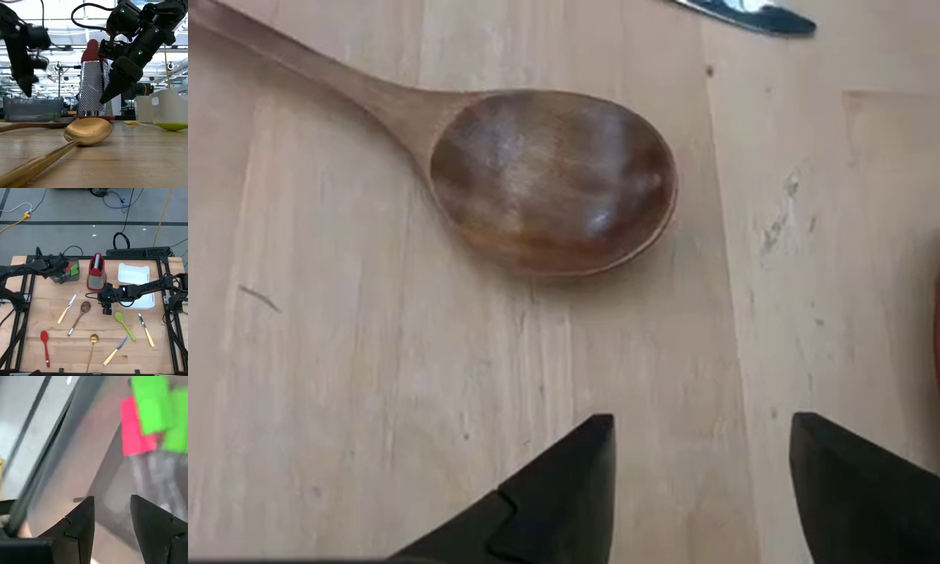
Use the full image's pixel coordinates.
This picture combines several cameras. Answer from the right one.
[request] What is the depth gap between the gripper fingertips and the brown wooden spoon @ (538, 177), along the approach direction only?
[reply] I'd say 2.8 inches.
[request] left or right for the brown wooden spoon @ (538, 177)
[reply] My answer: left.
